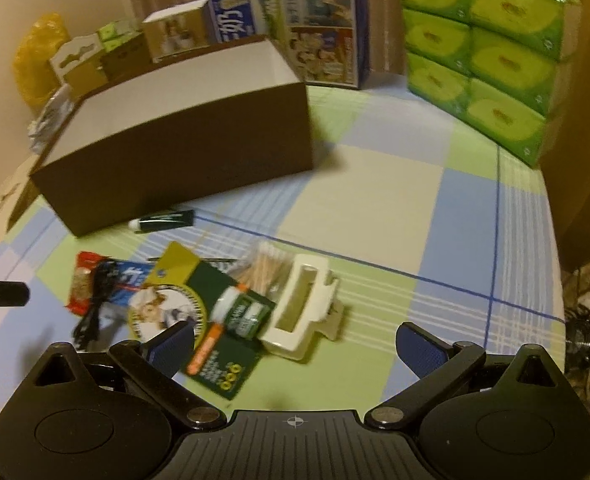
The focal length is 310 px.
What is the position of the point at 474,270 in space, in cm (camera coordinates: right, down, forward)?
(17.1, 2.8, 26.2)

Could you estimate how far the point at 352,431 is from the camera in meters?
0.052

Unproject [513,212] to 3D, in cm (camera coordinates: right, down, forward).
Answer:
(25.2, -3.4, 29.9)

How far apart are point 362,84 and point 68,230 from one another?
53.7 cm

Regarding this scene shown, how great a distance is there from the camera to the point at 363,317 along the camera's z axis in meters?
0.252

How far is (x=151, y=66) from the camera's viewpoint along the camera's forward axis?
16.74 inches

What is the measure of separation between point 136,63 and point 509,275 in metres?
1.470

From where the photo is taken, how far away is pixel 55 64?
97.8cm

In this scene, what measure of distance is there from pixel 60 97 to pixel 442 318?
1378 millimetres

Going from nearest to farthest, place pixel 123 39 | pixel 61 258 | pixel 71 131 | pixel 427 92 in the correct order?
pixel 61 258
pixel 71 131
pixel 427 92
pixel 123 39

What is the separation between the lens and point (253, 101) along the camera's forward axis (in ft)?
0.947

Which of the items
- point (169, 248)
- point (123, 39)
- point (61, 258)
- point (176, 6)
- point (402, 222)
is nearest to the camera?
point (169, 248)

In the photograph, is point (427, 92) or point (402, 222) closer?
point (402, 222)

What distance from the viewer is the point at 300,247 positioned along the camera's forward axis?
0.305m

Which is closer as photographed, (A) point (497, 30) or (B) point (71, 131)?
(A) point (497, 30)

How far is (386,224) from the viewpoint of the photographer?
0.310 metres

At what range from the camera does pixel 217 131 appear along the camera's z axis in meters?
0.306

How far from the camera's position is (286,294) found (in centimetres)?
24.4

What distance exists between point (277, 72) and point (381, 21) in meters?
0.285

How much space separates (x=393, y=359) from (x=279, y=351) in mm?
89

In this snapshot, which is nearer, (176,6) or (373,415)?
(373,415)

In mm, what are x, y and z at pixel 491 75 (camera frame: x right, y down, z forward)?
(264, -224, 318)

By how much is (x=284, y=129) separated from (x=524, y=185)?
0.312m
